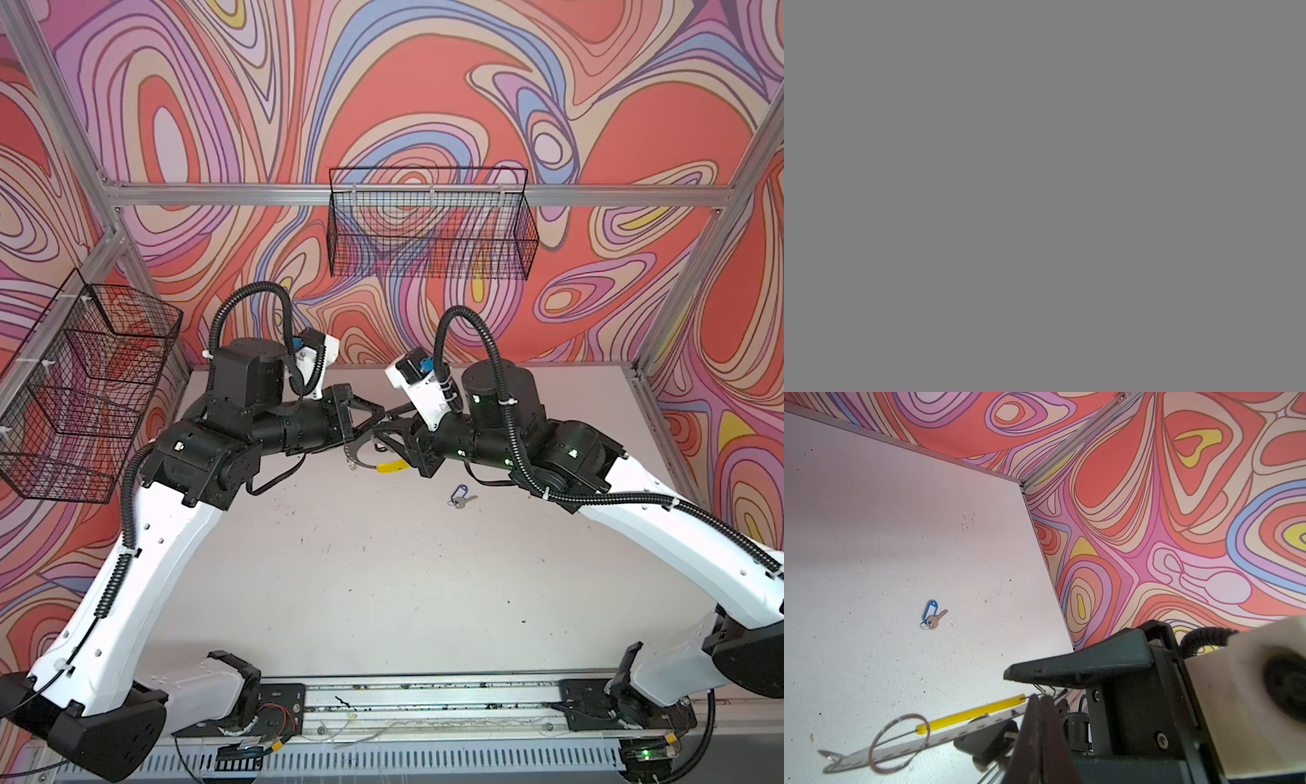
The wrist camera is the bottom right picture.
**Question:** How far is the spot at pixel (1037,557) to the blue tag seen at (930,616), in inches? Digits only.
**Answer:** 17.3

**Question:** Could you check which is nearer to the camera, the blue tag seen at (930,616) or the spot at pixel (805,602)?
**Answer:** spot at pixel (805,602)

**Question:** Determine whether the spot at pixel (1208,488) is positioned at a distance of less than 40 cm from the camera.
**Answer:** No

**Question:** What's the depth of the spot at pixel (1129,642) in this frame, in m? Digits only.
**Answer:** 0.124

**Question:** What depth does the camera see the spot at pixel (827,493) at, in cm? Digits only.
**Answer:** 37.4

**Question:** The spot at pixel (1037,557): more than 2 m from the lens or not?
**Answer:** No

